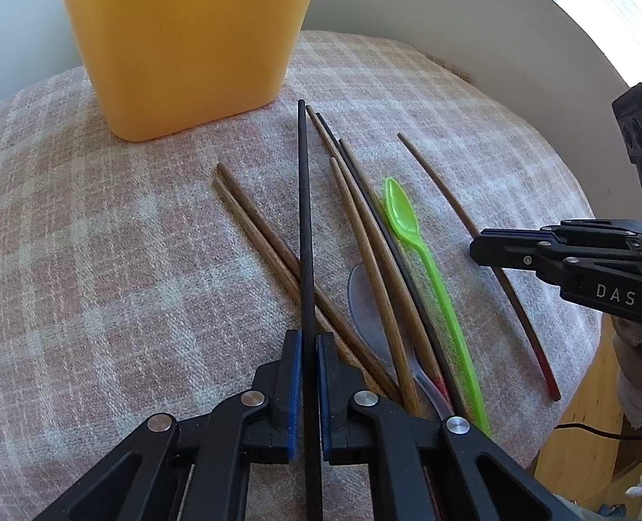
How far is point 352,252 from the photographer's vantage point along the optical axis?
0.149m

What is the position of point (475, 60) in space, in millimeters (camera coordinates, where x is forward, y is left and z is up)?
(304, -221, 280)

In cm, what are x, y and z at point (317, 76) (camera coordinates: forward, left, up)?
(20.4, 0.1, 14.6)

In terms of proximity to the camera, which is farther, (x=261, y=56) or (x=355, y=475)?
(x=261, y=56)

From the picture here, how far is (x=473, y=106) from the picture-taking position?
0.835 ft

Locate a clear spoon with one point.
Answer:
(365, 298)

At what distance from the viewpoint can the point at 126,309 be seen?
0.108 metres

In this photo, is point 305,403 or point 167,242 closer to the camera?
point 305,403

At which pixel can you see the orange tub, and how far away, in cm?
[185, 41], 9.8 cm

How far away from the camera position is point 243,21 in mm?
104

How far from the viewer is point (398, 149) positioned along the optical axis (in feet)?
0.626

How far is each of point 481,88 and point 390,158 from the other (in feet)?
1.031

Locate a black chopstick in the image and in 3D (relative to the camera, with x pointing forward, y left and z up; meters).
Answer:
(306, 211), at (0.144, 0.007, 0.024)

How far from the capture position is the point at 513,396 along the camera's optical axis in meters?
0.143

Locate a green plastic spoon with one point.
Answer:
(403, 215)

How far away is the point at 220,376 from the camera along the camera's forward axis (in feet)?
0.361

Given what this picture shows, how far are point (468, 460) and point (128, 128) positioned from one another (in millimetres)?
203

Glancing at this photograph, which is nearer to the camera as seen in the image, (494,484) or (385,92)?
(494,484)

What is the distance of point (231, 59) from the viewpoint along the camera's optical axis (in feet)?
0.407

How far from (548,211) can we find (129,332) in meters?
0.332

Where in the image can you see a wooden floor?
(582,434)

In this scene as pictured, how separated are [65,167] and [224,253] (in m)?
0.119
